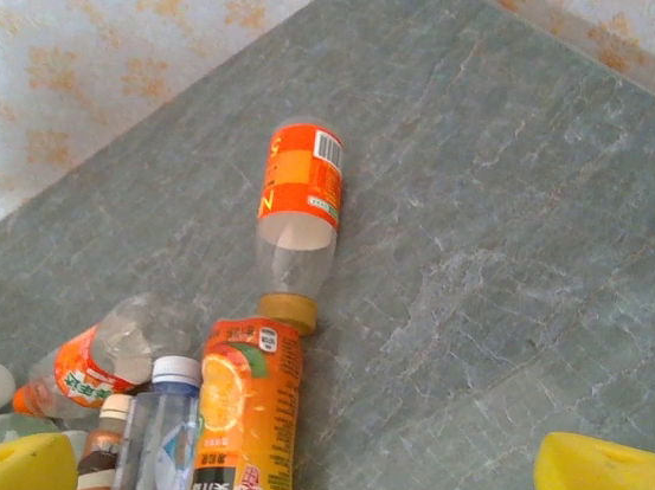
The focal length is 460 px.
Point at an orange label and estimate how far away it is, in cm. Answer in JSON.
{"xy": [302, 176], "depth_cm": 32.1}
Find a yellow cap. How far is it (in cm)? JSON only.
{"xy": [294, 310], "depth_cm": 29.5}
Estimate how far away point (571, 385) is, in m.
0.248
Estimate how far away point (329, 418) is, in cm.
29.2
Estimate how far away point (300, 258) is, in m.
0.310
